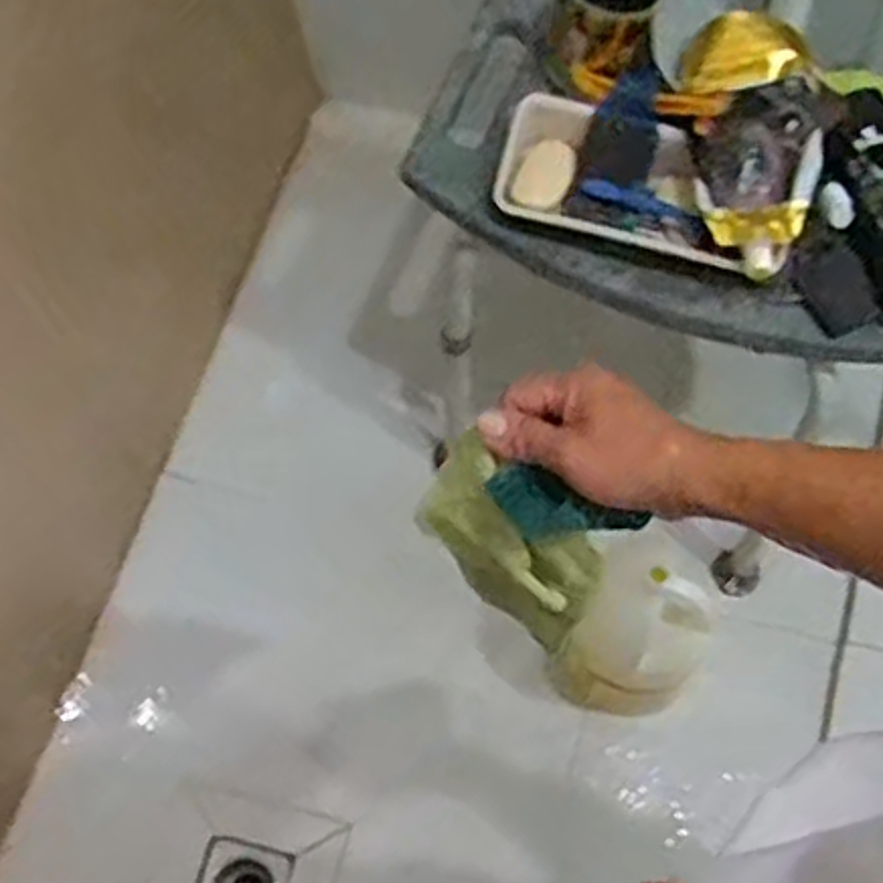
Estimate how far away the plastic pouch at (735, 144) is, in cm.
102.6
